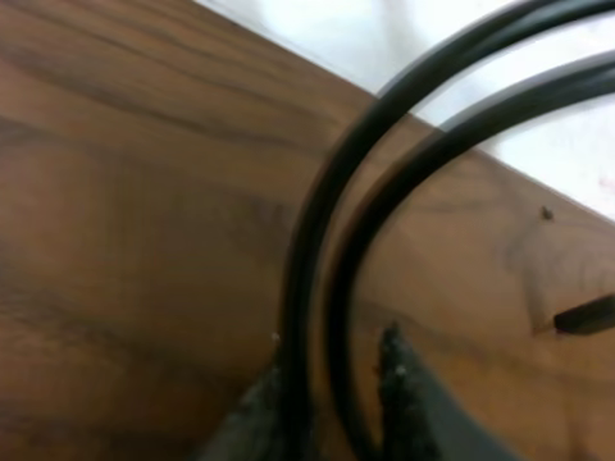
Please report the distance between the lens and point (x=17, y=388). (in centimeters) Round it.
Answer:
That's 8 centimeters.
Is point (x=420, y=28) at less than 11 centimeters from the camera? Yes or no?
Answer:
no
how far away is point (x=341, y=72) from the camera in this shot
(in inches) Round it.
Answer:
7 inches or so.
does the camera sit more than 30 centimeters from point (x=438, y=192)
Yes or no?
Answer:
no
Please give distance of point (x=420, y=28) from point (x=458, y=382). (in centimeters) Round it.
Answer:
13 centimeters
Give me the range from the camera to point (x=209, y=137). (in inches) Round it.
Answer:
Approximately 5 inches.
